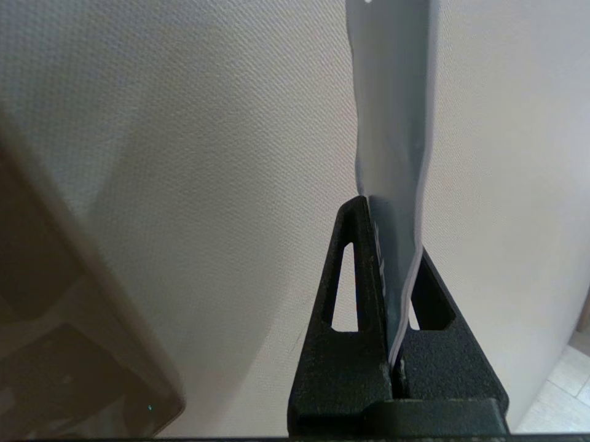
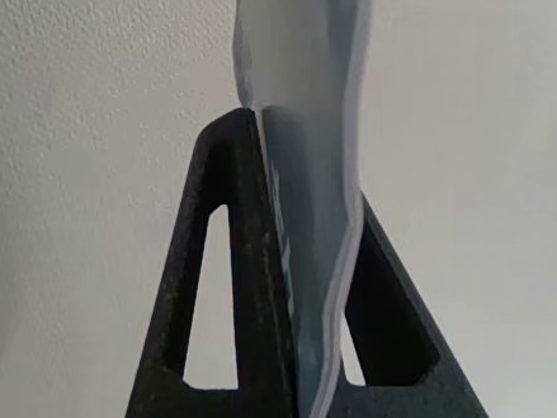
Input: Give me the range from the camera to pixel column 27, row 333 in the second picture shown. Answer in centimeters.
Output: 25.3 centimeters
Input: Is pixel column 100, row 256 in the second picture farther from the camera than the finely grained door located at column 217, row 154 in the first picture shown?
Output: yep
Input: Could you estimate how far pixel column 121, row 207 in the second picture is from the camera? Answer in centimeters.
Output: 26.3 centimeters
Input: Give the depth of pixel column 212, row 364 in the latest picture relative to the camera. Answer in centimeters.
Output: 30.3 centimeters
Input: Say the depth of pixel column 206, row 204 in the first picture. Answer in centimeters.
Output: 19.4 centimeters
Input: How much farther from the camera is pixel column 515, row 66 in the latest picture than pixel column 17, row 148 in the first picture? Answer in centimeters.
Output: 29.0 centimeters
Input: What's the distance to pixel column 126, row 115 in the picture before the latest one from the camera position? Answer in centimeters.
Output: 16.1 centimeters
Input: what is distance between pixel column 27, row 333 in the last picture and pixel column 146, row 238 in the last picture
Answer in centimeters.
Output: 5.0 centimeters
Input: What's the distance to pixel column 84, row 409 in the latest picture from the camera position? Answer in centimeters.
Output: 28.8 centimeters
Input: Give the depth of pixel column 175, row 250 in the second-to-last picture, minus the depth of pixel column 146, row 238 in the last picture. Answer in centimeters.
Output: -8.5 centimeters
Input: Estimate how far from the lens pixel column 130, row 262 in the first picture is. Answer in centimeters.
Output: 18.0 centimeters
